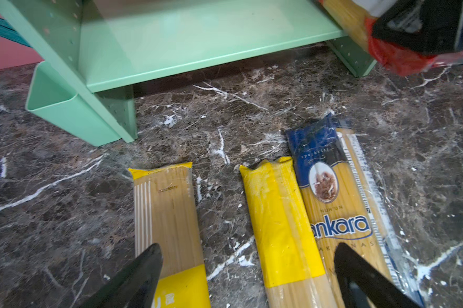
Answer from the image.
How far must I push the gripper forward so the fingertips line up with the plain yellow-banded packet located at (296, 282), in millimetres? Around 57 millimetres forward.
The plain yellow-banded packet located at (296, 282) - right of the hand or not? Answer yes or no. yes
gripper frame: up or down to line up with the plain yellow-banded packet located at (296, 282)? The gripper should go down.
